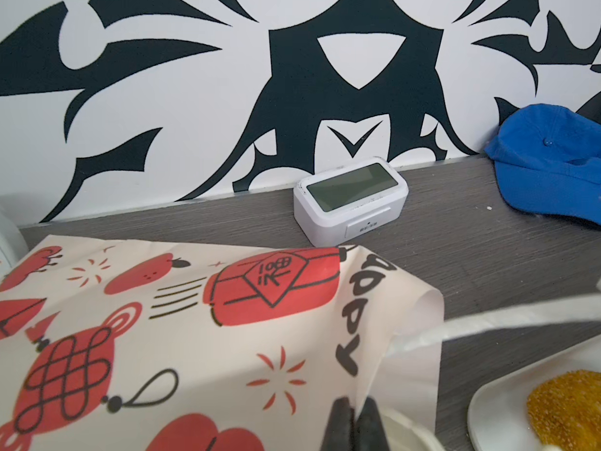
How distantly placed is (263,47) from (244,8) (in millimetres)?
39

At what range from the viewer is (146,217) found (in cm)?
44.2

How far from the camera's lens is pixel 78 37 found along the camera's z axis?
34.7 centimetres

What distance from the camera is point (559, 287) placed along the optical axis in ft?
1.128

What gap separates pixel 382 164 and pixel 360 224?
0.094 m

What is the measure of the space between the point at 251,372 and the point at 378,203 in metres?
0.291

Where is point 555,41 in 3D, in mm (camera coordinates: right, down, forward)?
(405, -273, 465)

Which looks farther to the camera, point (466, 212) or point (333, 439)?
point (466, 212)

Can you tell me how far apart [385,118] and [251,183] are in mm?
218

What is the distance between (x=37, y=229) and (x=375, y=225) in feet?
1.307

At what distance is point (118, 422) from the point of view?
0.138 m

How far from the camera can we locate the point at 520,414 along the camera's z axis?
251mm

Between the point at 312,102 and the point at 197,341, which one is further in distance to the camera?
the point at 312,102

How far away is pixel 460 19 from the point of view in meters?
0.412

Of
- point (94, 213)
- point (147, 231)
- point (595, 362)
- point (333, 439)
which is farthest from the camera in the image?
point (94, 213)

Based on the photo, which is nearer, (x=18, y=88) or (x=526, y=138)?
(x=18, y=88)

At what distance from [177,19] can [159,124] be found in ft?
0.359

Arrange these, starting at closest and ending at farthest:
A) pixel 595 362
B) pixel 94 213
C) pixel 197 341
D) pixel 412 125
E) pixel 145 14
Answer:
pixel 197 341 < pixel 595 362 < pixel 145 14 < pixel 94 213 < pixel 412 125

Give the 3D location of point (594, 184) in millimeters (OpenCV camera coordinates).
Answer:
(449, -59, 437)

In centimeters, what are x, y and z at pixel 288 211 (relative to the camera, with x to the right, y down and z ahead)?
(-1.2, -1.7, 43.6)

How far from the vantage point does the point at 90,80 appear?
0.372 metres

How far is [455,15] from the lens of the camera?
1.339 ft

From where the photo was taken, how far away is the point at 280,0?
359 mm
